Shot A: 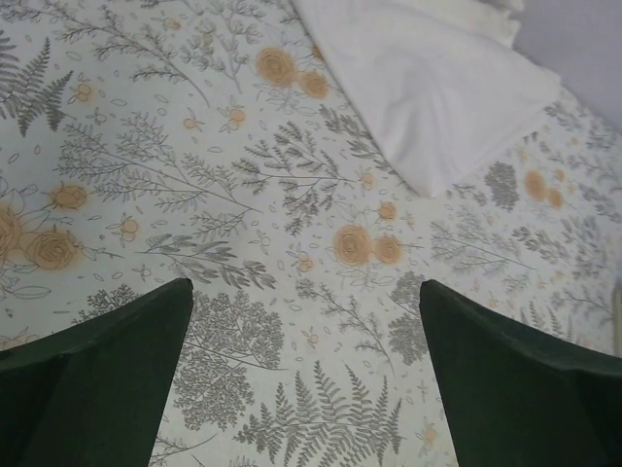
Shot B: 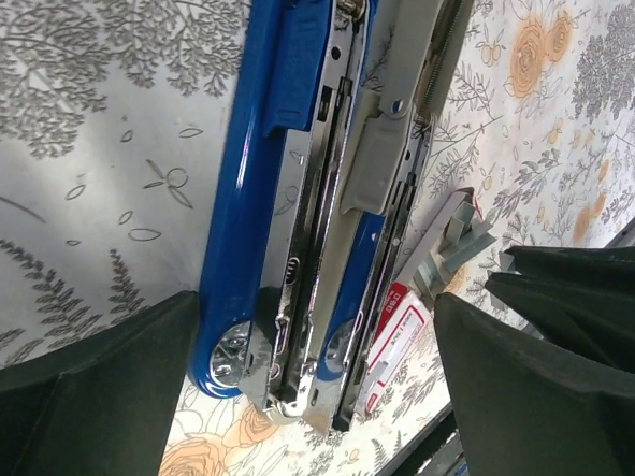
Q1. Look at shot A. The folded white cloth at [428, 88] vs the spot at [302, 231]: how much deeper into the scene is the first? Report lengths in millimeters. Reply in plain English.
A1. Approximately 70mm.

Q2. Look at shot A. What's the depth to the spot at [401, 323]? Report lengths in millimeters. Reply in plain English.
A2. I'd say 369mm.

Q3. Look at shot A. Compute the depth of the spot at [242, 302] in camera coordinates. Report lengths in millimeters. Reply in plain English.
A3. Looks like 308mm.

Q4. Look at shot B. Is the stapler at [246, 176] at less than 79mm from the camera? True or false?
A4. false

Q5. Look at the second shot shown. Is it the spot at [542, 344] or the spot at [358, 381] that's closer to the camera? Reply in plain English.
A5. I'd say the spot at [542, 344].

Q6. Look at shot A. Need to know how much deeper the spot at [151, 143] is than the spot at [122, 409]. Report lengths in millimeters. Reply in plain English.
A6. I'd say 201mm.

